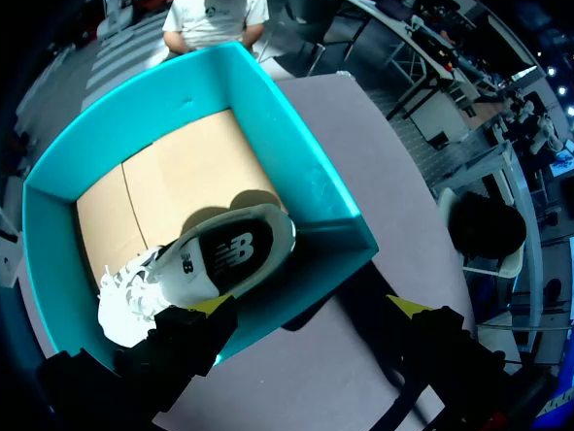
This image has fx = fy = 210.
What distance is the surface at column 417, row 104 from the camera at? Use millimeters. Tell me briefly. I'd estimate 1388 mm.
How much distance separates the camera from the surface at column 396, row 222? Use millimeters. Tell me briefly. Its depth is about 337 mm.
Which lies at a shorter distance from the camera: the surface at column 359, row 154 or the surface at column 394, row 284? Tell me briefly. Should be the surface at column 394, row 284.
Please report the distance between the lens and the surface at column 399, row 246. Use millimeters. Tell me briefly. 328 mm, roughly.
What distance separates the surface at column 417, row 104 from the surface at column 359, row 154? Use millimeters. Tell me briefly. They're about 1719 mm apart.
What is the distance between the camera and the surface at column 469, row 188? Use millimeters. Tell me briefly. Approximately 1635 mm.
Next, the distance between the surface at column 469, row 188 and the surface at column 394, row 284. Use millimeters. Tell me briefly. It's about 2345 mm.
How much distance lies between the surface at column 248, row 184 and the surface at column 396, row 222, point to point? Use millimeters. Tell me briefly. They're about 267 mm apart.
